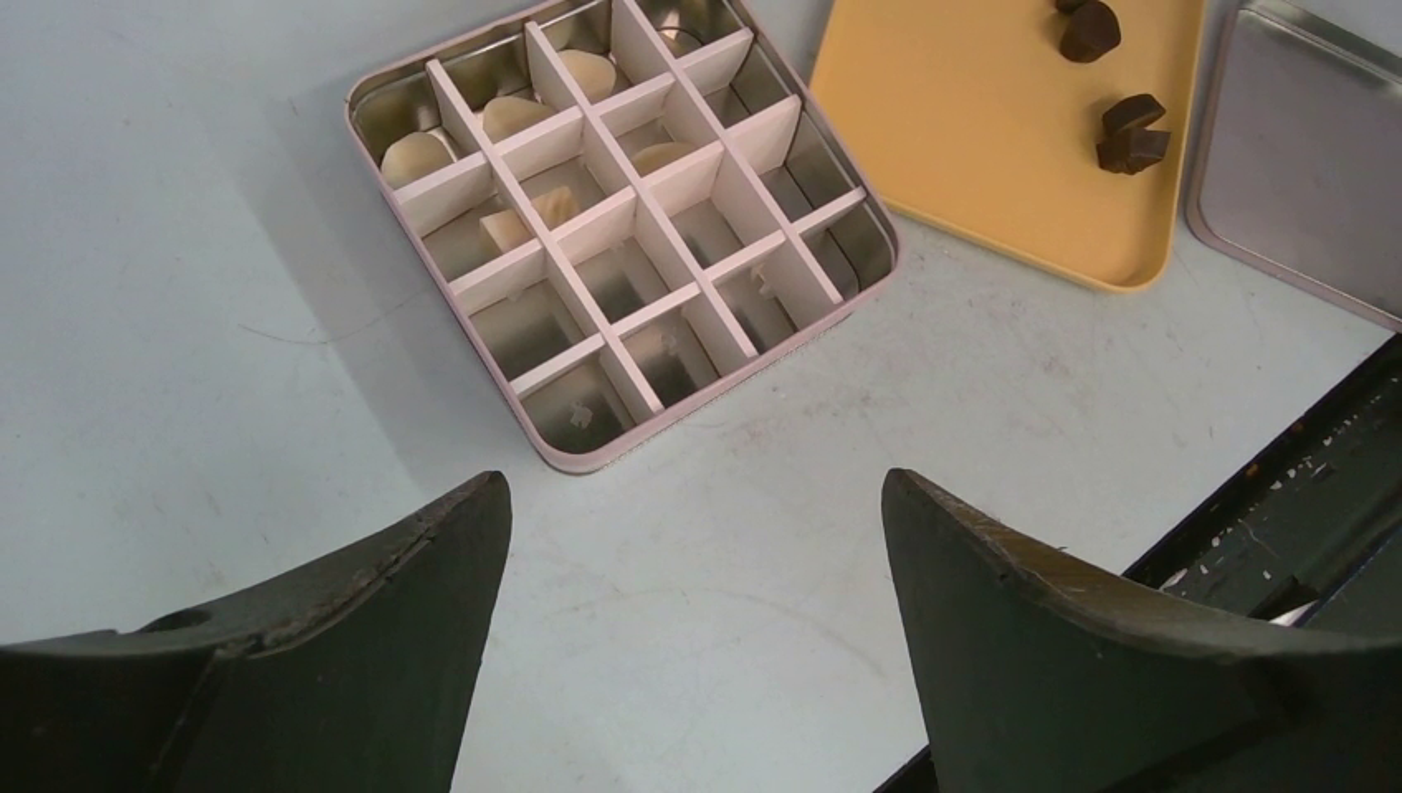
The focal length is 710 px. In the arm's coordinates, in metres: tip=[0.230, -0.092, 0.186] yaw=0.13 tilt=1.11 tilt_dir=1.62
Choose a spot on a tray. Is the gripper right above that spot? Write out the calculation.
Tray: at (708, 230)
Spot straight below the gripper: (636, 521)
Error right in the image ≈ 0.032 m
Error up in the image ≈ 0.142 m
Image right, in the arm's axes = (cos(yaw), sin(yaw)) = (cos(0.13), sin(0.13)) = (0.992, 0.130)
Image up, in the arm's axes = (-sin(yaw), cos(yaw)) = (-0.130, 0.992)
Move = error right * image right + error up * image up = 0.032 * (0.992, 0.130) + 0.142 * (-0.130, 0.992) = (0.013, 0.145) m
Goal = tip + move = (0.230, -0.092) + (0.013, 0.145) = (0.243, 0.053) m
Length of the move = sqrt(0.013^2 + 0.145^2) = 0.146 m
Lined up (within 0.02 m)? 0.146 >= 0.02, so no
